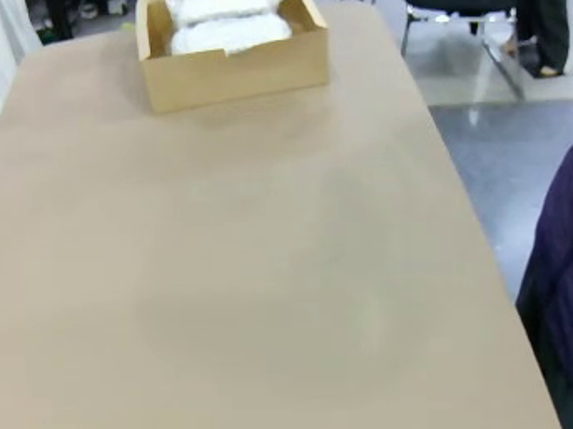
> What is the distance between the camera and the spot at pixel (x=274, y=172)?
0.703m
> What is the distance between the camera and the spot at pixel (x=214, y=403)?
0.506m
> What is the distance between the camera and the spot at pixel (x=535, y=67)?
2.413m
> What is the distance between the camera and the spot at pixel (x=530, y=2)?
2.267m
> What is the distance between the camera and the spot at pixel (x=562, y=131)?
2.153m
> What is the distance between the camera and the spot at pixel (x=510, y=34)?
2.666m
